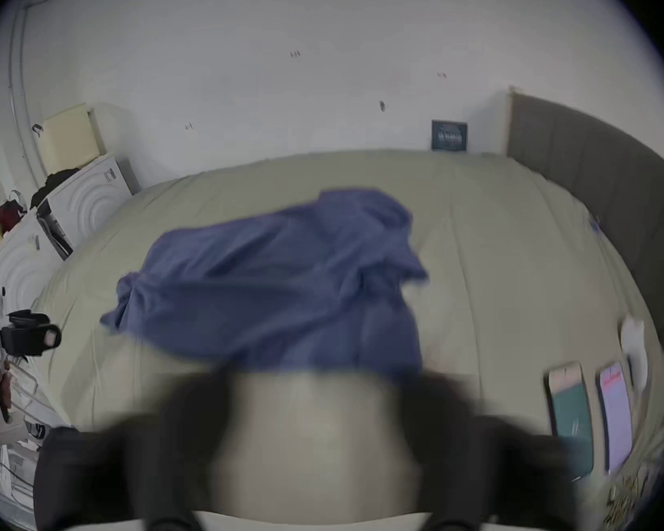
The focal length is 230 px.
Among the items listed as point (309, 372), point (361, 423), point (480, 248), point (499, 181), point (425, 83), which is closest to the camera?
point (361, 423)

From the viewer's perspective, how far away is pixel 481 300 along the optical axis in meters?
0.263

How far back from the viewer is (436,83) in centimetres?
72.4

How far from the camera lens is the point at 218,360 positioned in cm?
21.1

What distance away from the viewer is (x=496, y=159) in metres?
0.626

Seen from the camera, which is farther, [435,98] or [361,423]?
[435,98]

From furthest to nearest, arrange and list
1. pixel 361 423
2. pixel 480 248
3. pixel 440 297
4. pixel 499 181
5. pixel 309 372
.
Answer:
pixel 499 181, pixel 480 248, pixel 440 297, pixel 309 372, pixel 361 423

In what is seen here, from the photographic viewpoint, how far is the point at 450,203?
43.4 cm

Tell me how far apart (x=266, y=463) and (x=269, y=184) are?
2.122 feet

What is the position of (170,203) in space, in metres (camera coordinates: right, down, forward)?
(-0.583, -0.230, 0.677)

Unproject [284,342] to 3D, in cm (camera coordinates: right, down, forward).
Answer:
(-4.8, 7.8, 22.1)

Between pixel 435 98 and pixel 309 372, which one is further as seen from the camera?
pixel 435 98

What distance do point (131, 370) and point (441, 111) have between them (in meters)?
1.287

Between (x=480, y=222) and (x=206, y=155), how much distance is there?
4.223ft

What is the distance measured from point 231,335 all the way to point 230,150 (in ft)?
3.700

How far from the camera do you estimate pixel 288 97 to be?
839 mm

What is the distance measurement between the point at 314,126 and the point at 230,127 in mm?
427

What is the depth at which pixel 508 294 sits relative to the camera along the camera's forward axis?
0.852ft

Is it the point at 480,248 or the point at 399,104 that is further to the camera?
the point at 399,104

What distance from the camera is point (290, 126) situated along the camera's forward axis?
3.065ft

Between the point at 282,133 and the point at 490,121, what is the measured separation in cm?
100.9

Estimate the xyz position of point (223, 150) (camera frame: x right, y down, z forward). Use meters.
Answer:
(-0.560, -0.616, 1.023)

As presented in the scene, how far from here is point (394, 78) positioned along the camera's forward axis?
744 mm
